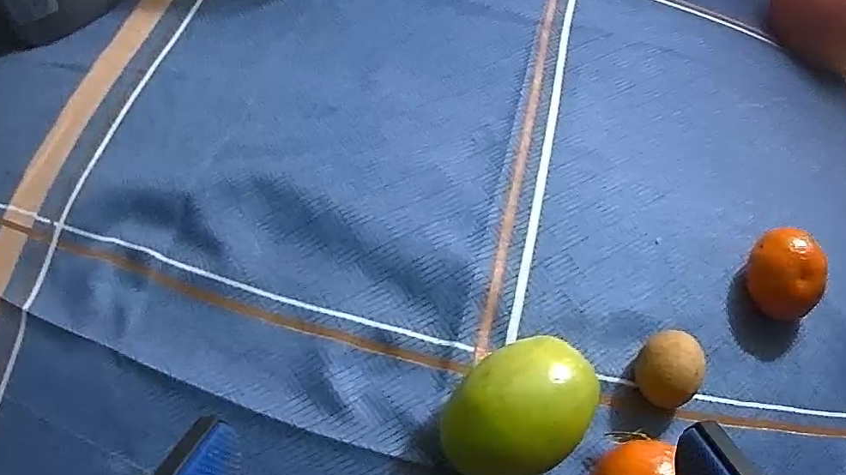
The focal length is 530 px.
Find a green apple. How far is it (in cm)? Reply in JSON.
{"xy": [522, 407], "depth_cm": 14.2}
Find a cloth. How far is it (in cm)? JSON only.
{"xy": [269, 199], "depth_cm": 19.9}
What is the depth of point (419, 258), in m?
0.19
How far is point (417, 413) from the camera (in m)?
0.17
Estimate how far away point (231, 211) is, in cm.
19.6
